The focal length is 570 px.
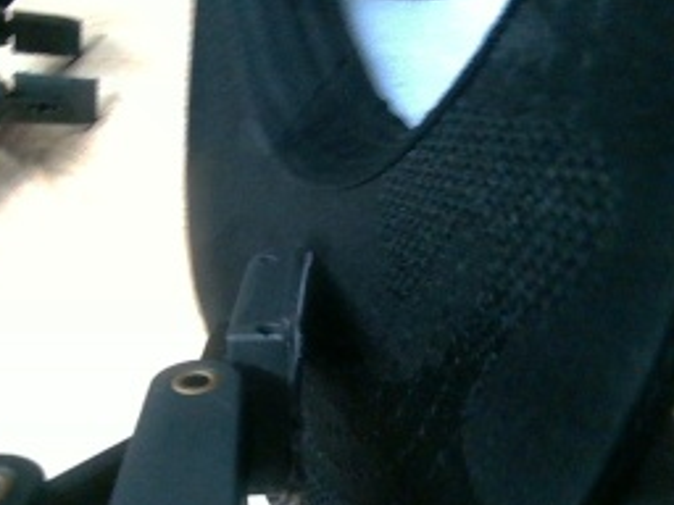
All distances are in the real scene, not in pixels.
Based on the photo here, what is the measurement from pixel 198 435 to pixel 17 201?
27.8 centimetres

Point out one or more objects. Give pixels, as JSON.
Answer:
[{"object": "black cap", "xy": [541, 216]}]

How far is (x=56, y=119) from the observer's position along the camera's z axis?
11.11 inches

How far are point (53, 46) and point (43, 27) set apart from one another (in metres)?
0.012

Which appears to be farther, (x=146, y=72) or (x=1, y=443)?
(x=146, y=72)

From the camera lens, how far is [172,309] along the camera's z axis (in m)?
0.192

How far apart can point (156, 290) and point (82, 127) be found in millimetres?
147

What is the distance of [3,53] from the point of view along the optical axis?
40.2cm

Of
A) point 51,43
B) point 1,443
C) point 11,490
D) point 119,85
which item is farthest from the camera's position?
point 51,43

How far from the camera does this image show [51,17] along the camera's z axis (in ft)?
1.124

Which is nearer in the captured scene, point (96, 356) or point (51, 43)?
point (96, 356)

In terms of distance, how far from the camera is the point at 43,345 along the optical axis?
0.698 feet

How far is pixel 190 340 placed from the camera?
7.08 inches

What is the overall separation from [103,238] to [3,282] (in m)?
0.060

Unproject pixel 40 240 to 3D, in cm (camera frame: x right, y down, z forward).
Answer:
(-13.7, -0.5, 25.7)

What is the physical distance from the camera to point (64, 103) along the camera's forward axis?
0.278 metres

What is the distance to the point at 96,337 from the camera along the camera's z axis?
0.659ft

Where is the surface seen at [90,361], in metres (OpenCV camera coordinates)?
(-0.087, 0.039, 0.195)
